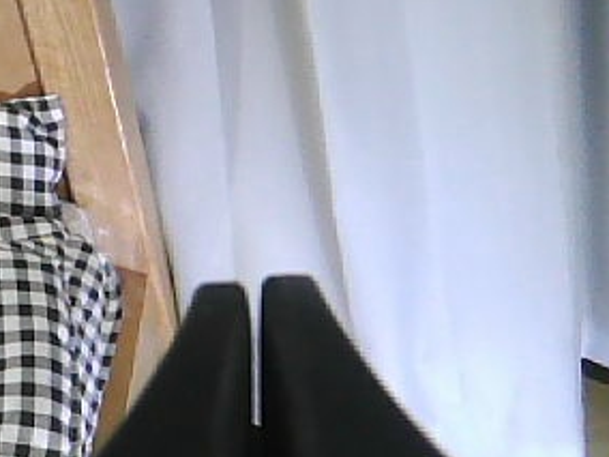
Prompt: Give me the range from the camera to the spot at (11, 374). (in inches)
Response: Around 28.8 inches

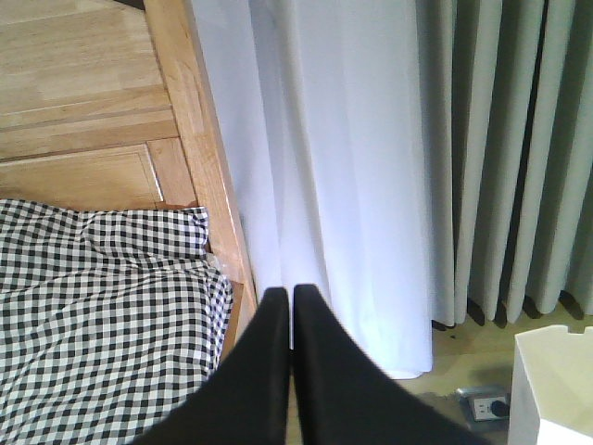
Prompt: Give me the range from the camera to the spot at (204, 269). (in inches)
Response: Around 34.4 inches

